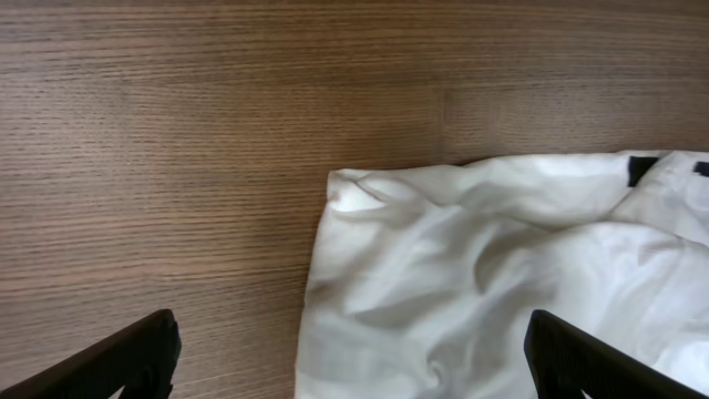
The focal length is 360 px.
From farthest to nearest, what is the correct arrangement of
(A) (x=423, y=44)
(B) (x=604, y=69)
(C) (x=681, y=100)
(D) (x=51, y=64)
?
(C) (x=681, y=100)
(B) (x=604, y=69)
(A) (x=423, y=44)
(D) (x=51, y=64)

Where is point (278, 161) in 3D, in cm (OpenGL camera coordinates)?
(-4.0, 2.1, -18.8)

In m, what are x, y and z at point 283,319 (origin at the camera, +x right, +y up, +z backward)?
(-0.041, -0.067, -0.202)

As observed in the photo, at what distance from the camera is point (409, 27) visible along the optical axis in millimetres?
196

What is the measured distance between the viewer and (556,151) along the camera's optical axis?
0.764ft

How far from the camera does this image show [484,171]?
0.220 metres

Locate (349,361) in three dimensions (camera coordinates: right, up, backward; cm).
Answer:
(-0.4, -9.6, -21.3)

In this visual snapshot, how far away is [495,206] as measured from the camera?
0.227 meters

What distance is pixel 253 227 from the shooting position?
0.191 m

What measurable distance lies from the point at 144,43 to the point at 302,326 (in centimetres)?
16.5

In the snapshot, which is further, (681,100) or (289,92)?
(681,100)

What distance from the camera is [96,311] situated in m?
0.177

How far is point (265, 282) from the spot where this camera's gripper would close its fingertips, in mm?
113

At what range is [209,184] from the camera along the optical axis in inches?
7.16

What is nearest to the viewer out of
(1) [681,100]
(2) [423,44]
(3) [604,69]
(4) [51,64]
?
(4) [51,64]

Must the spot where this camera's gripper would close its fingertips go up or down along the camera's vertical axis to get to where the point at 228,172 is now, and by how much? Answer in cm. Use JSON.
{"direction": "up", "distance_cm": 4.8}

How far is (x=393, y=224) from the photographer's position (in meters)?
0.210

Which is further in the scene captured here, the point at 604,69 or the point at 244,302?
the point at 604,69

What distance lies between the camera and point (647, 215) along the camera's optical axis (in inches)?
9.78

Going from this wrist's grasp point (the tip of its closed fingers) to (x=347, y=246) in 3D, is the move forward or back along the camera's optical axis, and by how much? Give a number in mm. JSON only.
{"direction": "forward", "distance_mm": 108}

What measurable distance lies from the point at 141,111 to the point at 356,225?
0.121m

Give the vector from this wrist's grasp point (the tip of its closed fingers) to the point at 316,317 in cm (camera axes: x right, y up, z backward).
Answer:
(-2.1, -3.3, -10.9)

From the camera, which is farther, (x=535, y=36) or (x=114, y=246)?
(x=535, y=36)

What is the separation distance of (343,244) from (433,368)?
102 mm

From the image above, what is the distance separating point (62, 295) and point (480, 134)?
237mm

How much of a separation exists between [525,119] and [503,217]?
0.063m

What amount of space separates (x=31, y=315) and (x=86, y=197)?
0.205 ft
